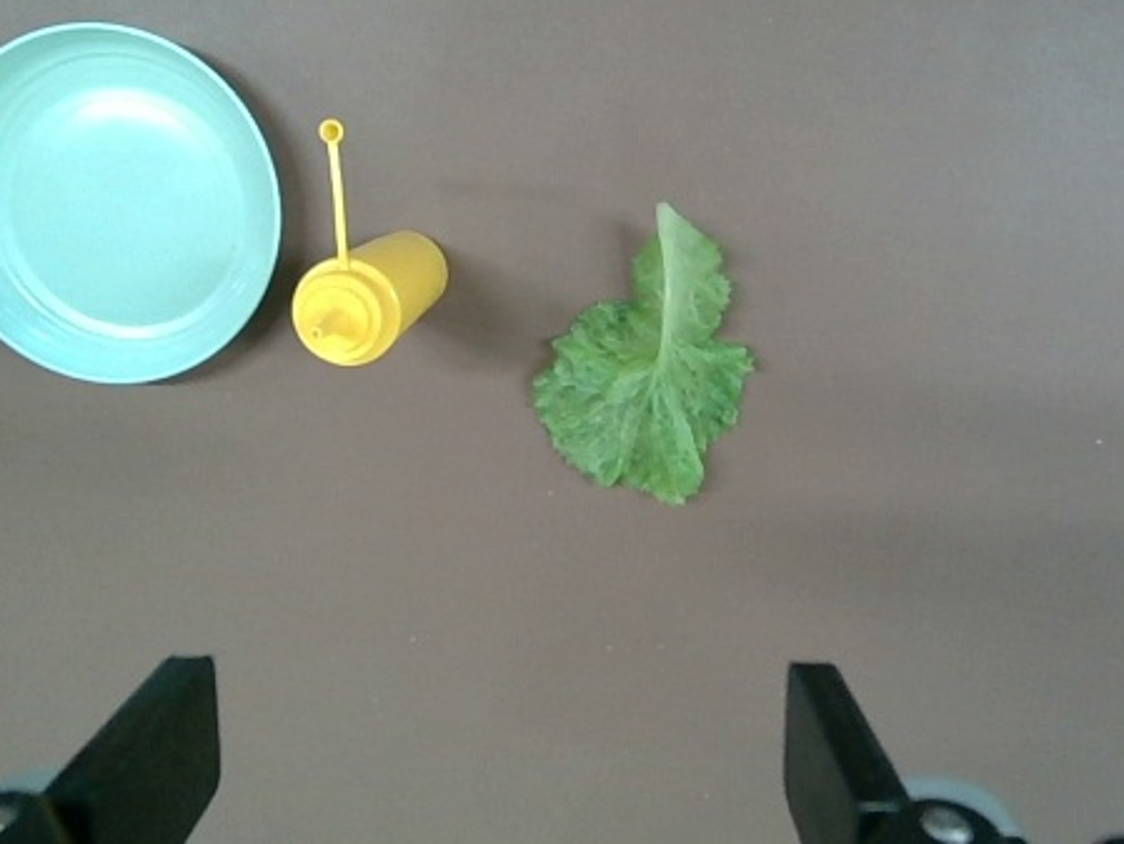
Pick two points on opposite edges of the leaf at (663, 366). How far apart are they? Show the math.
Physical size ≈ 13.9 cm
Edges: (583, 470), (727, 284)
Size in pixels = sqrt((727 - 583)^2 + (470 - 284)^2) = 235 px
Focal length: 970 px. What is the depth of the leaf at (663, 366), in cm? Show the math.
Depth = focal length * physical size / size in pixels = 970 * 13.9 / 235 = 57.4 cm
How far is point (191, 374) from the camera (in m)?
0.577
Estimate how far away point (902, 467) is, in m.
0.571
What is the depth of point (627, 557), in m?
0.588
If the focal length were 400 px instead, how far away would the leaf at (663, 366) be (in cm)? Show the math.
Depth = focal length * physical size / size in pixels = 400 * 13.9 / 235 = 23.7 cm
